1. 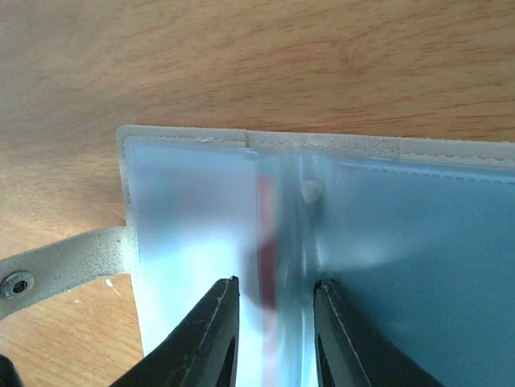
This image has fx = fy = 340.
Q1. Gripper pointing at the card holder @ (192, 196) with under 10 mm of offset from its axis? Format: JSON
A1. {"result": false}

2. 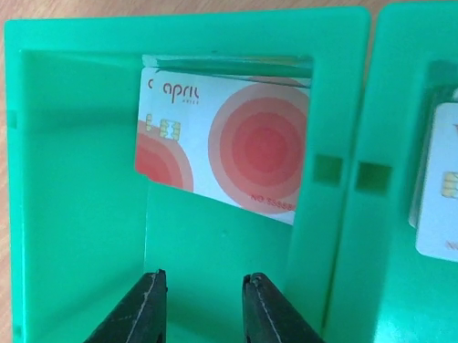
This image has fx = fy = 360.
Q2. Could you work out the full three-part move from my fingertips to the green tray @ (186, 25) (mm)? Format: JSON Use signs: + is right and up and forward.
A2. {"right_mm": -5, "up_mm": 64, "forward_mm": 31}

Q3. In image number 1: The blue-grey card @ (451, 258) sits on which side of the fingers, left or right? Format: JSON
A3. {"result": "right"}

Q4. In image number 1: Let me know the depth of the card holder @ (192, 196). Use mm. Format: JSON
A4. {"result_mm": 115}

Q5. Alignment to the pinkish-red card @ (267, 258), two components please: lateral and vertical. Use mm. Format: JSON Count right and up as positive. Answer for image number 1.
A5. {"right_mm": -3, "up_mm": 6}

